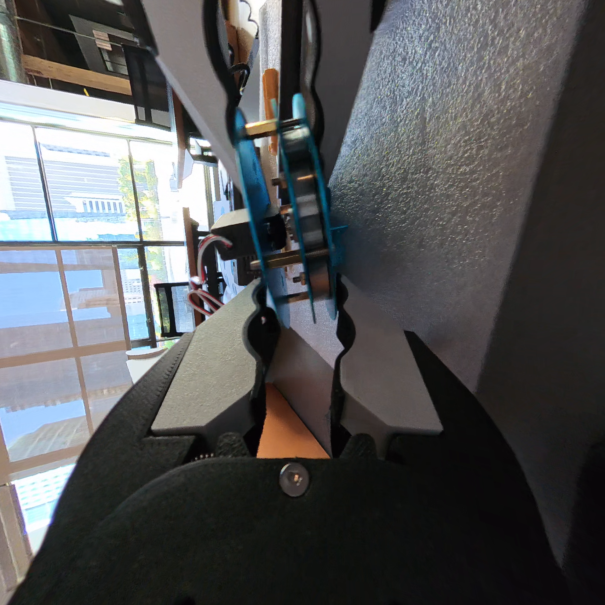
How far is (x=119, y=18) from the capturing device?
2.536m

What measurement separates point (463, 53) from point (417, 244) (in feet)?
0.230

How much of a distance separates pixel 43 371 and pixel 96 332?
627 millimetres

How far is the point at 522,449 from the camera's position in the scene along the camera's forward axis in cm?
9.1

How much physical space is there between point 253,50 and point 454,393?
0.486m

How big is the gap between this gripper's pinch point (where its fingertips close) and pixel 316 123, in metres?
0.077

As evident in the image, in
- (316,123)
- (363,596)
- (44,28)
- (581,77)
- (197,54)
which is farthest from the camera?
(44,28)

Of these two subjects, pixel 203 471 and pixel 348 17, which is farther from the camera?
pixel 348 17

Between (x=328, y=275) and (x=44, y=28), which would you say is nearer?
(x=328, y=275)

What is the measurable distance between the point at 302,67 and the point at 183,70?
138mm

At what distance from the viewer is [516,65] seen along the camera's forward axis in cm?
8.0

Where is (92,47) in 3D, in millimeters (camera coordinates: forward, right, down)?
(2524, -2089, -2534)

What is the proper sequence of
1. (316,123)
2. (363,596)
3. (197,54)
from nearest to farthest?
1. (363,596)
2. (197,54)
3. (316,123)

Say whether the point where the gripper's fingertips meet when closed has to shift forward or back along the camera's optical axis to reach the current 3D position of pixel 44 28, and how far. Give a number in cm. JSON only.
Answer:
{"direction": "forward", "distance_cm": 243.6}

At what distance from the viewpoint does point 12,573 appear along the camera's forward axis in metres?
2.719

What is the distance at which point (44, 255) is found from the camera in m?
2.693

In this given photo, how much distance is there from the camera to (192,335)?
0.304 feet

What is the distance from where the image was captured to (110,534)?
0.143 feet

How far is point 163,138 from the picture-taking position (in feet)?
9.742

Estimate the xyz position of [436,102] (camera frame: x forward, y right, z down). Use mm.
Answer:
(105, 55, -83)

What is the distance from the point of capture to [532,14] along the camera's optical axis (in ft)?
0.249

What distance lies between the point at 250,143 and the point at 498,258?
121 mm

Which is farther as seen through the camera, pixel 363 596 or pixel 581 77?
pixel 581 77

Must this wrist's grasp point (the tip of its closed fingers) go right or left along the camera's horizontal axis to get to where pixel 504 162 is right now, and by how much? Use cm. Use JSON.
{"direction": "right", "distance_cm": 6.9}

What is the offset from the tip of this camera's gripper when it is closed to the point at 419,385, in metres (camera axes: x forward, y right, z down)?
(-0.080, 0.034, 0.038)

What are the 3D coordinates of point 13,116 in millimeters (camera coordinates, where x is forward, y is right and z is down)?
(2425, -2765, -1778)

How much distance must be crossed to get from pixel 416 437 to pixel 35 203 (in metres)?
3.920
